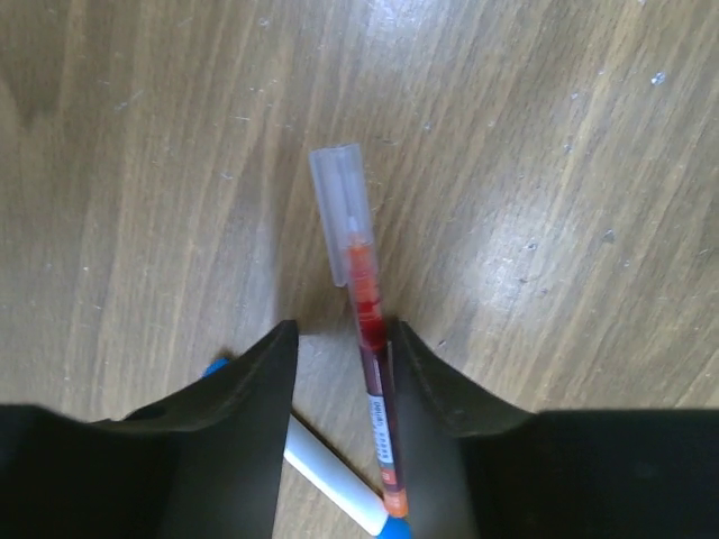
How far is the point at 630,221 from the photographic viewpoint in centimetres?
13.5

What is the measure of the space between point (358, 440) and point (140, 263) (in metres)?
0.10

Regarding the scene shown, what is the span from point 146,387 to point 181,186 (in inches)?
3.17

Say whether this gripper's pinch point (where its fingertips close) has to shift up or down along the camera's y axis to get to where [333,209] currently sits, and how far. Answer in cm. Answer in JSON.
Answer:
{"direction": "up", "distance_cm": 3.9}

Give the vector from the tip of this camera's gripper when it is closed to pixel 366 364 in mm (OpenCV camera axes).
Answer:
(8, 12, 2)

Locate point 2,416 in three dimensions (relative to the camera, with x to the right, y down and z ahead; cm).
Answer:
(-2.8, 1.1, 3.4)

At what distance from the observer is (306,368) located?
0.16 m

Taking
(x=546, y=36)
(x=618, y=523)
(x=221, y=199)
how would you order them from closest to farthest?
(x=618, y=523)
(x=546, y=36)
(x=221, y=199)

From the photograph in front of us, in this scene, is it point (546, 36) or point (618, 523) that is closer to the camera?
point (618, 523)

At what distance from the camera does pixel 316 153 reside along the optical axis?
0.13 meters

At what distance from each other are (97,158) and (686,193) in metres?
0.18

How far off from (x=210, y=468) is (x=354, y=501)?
0.420ft

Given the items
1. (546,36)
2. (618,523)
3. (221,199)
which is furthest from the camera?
(221,199)

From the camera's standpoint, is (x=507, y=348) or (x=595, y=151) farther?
(x=507, y=348)

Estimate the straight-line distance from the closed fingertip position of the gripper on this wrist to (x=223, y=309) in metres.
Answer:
0.04

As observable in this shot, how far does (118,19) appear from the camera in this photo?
12.3 centimetres

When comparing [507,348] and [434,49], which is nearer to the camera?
[434,49]

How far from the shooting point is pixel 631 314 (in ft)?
0.48

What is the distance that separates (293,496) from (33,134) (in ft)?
0.53

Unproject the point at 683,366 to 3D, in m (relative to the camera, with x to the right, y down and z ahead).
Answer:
(0.112, 0.032, 0.152)

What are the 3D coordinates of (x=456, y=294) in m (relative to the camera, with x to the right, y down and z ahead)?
(0.031, 0.007, 0.147)

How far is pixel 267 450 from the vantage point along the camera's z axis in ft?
0.33

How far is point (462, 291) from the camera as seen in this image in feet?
0.48

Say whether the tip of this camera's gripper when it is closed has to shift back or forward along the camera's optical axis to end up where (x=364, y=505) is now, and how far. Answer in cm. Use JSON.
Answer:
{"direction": "forward", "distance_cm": 2.5}

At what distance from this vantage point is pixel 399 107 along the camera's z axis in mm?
127

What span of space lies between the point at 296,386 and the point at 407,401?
0.241ft

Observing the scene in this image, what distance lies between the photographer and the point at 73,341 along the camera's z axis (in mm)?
161
